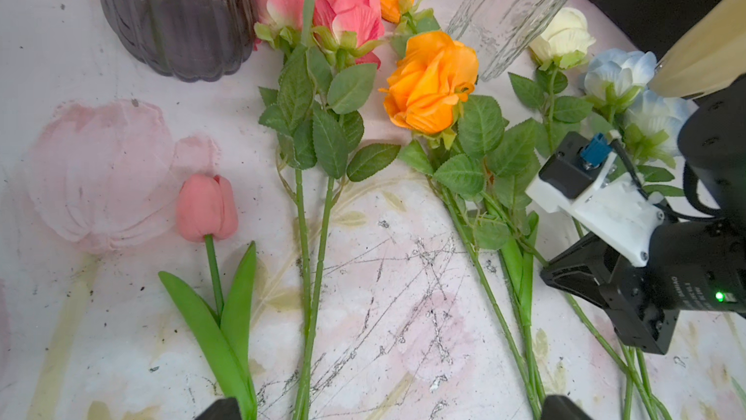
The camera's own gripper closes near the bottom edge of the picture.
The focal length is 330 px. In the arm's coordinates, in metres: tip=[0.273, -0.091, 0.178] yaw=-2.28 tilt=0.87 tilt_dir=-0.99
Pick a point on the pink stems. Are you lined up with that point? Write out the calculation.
Pink stems: pixel (304, 299)
Going straight down, the gripper lands at: (319, 384)
Error right in the picture: about -0.016 m
Error up in the picture: about 0.054 m
Picture right, in the arm's axes = (cos(yaw), sin(yaw)) = (cos(-2.28), sin(-2.28)) = (-0.651, -0.759)
Picture up, in the arm's axes = (-sin(yaw), cos(yaw)) = (0.759, -0.651)
Move = error right * picture right + error up * picture up = -0.016 * (-0.651, -0.759) + 0.054 * (0.759, -0.651) = (0.051, -0.023) m
New position = tip + move = (0.273, -0.091) + (0.051, -0.023) = (0.324, -0.114) m
Length of the move = sqrt(0.051^2 + (-0.023)^2) = 0.056 m
Lined up (within 0.02 m)? 0.056 >= 0.02, so no
